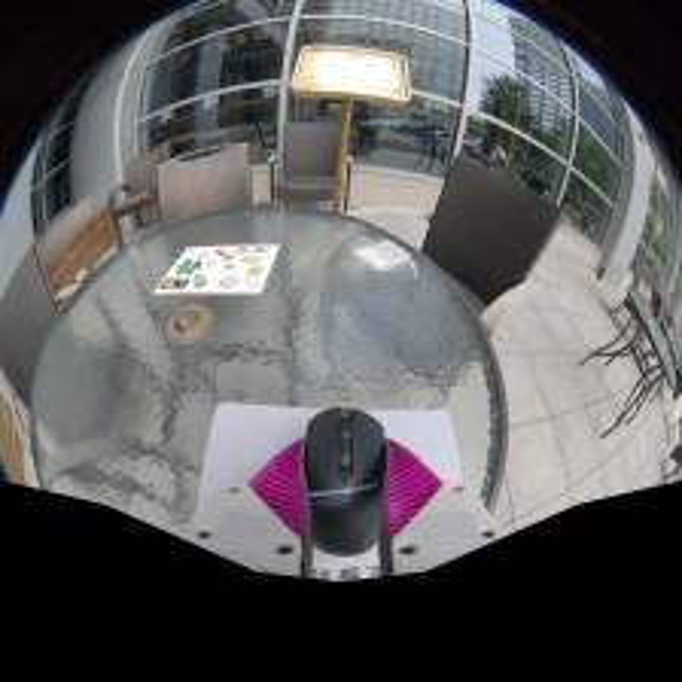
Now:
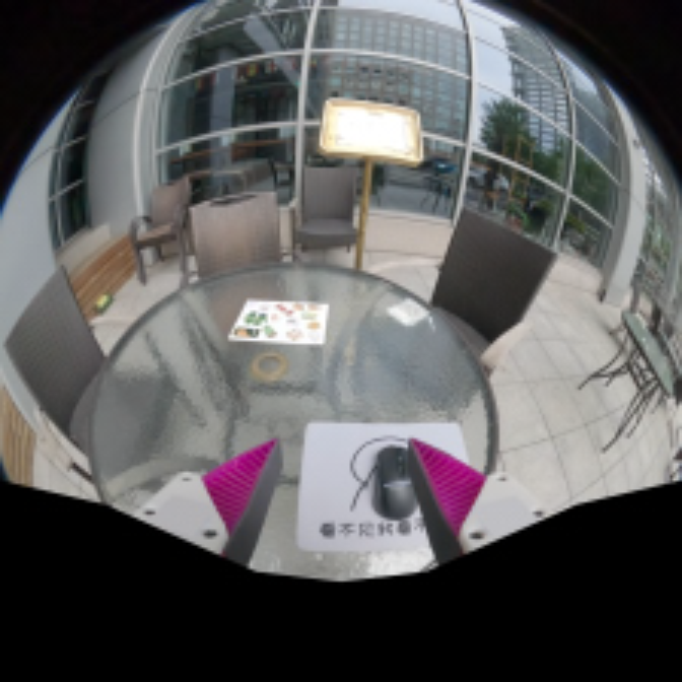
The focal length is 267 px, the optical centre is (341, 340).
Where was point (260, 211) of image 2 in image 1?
[230, 163]
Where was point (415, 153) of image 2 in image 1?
[401, 93]
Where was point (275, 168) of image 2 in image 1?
[261, 130]
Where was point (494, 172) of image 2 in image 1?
[491, 140]
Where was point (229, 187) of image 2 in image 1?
[211, 149]
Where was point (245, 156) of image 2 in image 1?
[230, 121]
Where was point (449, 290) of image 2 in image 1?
[440, 243]
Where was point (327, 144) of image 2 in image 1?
[300, 85]
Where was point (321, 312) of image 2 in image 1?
[267, 254]
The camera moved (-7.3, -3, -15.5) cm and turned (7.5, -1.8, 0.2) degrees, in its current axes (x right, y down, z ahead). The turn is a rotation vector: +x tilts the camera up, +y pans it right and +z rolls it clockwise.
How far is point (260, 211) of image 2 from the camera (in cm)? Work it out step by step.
Same point in image 1: (230, 163)
Lens distortion: too large to triangulate
Depth: about 128.7 cm
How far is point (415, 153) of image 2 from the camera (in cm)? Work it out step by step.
Same point in image 1: (401, 93)
Lens distortion: too large to triangulate
Depth: about 88.0 cm
